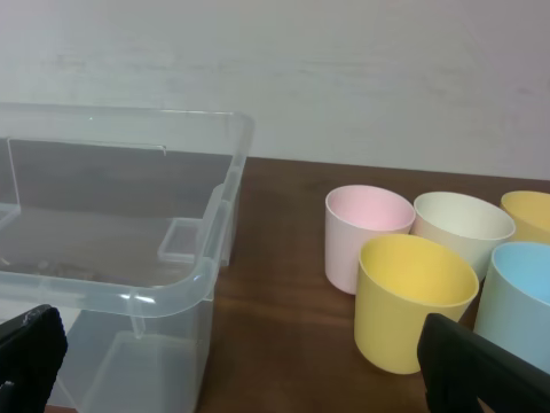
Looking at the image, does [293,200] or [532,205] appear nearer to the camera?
[532,205]

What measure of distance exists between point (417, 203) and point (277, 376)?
195 millimetres

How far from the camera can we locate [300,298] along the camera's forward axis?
1.136 ft

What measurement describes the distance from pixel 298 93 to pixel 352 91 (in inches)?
2.98

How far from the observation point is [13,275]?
15.5 cm

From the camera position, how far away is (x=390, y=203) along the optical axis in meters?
0.353

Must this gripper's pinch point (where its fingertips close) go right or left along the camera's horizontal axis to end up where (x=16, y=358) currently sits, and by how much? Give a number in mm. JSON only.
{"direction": "left", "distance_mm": 45}

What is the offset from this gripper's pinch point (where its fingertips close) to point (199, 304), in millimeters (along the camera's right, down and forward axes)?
(-23, 9, 66)

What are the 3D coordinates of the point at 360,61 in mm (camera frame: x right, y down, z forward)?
(114, -197, 518)

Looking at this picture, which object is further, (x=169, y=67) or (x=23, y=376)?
(x=169, y=67)

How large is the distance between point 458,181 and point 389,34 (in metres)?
0.238

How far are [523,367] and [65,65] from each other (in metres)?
0.659

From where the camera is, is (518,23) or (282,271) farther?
(518,23)

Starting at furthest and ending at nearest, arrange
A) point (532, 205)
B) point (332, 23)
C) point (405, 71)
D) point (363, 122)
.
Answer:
point (363, 122) > point (405, 71) > point (332, 23) > point (532, 205)

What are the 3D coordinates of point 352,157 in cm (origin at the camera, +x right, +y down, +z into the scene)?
(12.1, -7.7, 60.6)

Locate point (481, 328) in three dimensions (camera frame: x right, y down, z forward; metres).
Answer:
(0.148, 0.088, 0.284)

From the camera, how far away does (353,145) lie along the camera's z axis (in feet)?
1.947

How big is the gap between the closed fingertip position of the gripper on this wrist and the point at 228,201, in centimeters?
13.5

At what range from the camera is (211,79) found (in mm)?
538

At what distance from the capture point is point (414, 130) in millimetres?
575

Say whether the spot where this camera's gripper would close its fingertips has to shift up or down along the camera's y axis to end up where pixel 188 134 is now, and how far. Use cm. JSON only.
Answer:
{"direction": "up", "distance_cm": 10.6}

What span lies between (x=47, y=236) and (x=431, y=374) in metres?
0.412

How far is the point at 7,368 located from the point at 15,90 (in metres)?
0.679

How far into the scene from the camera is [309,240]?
42.8 centimetres

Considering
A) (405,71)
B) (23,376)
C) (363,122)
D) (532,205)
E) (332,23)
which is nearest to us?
(23,376)

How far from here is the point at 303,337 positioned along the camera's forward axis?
1.011 ft

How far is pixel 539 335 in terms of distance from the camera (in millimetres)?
249
